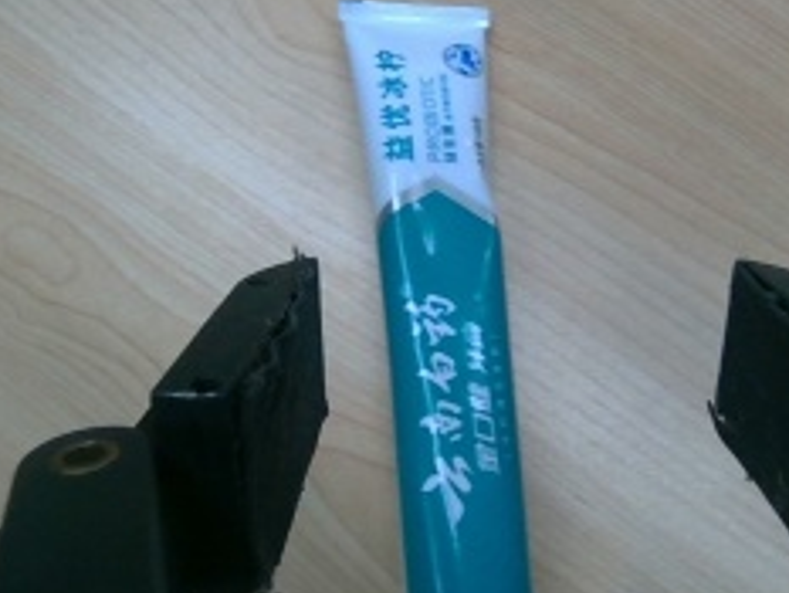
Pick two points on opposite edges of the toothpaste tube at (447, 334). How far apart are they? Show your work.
Physical size ≈ 3.0 cm
Endpoints: (389, 339), (507, 330)
Size in pixels = √((507 - 389)² + (339 - 330)²) = 118 px
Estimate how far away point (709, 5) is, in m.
0.239
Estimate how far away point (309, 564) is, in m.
0.187
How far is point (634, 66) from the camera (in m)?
0.231
